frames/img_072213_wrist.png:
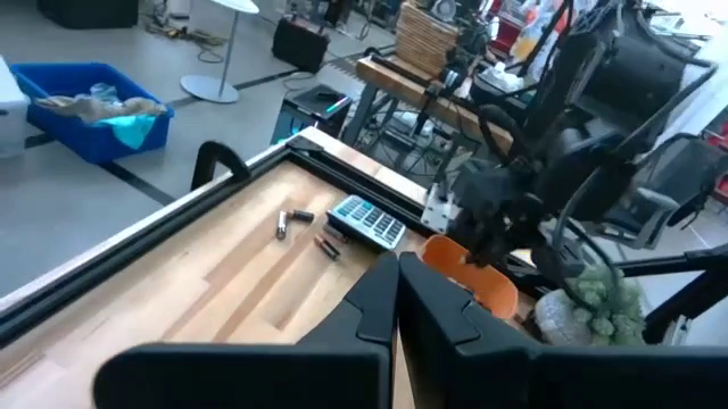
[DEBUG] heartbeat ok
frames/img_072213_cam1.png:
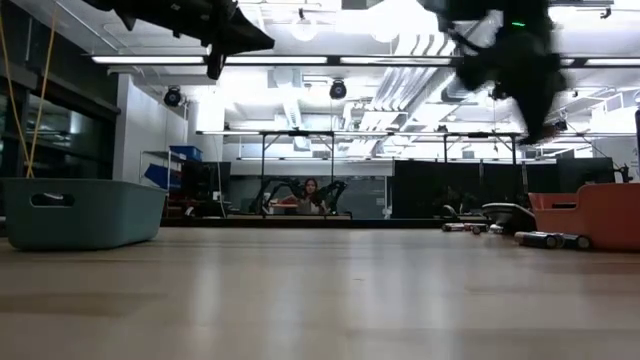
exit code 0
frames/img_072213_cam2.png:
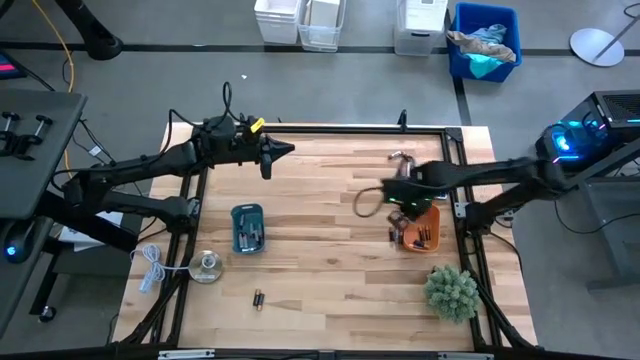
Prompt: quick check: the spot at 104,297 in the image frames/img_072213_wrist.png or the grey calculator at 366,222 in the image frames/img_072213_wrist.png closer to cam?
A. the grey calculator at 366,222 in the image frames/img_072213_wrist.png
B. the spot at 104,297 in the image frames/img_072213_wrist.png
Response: B.

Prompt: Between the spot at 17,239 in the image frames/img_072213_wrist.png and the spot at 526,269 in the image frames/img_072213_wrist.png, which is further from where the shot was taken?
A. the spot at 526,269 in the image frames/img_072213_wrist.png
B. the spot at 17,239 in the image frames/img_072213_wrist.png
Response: B.

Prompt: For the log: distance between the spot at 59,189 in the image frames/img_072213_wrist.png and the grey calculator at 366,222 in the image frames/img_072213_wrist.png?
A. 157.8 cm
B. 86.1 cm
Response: A.

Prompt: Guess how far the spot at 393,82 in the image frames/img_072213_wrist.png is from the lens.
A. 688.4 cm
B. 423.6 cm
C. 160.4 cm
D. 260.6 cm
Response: C.

